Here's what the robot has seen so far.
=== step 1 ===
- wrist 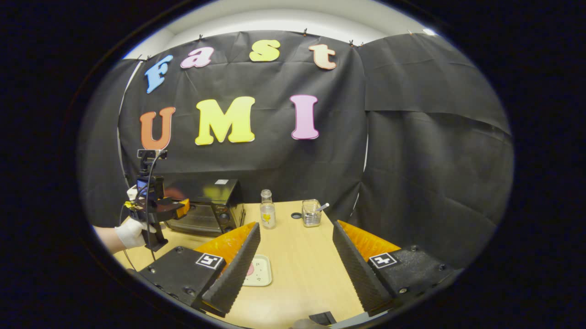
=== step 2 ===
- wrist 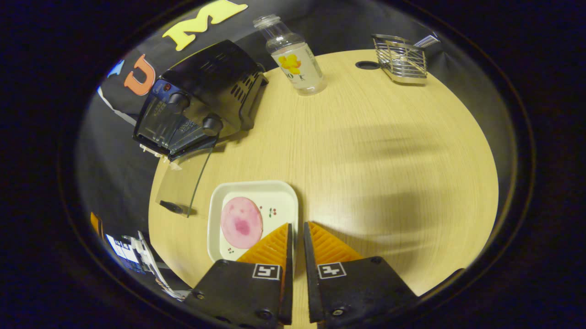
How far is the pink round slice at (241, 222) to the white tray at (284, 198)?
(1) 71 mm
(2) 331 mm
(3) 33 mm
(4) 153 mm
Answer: (1)
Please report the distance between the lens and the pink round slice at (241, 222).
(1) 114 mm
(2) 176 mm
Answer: (2)
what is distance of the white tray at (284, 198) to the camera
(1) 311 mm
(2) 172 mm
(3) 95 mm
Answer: (2)
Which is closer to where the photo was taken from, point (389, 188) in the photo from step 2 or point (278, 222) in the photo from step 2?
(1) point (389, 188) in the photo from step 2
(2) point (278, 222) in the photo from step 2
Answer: (1)
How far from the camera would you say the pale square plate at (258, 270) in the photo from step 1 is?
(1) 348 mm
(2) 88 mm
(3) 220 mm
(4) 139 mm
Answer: (1)
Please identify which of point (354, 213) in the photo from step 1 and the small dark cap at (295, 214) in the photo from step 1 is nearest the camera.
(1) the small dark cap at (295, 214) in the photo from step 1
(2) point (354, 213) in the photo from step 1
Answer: (1)
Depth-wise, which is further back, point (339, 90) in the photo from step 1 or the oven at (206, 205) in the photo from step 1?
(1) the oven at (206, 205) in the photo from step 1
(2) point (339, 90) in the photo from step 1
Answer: (2)
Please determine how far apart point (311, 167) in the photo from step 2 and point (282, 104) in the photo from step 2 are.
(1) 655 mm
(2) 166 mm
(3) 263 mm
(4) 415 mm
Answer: (2)
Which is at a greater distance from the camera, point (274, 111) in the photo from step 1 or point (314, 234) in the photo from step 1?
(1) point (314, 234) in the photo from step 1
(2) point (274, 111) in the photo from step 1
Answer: (2)
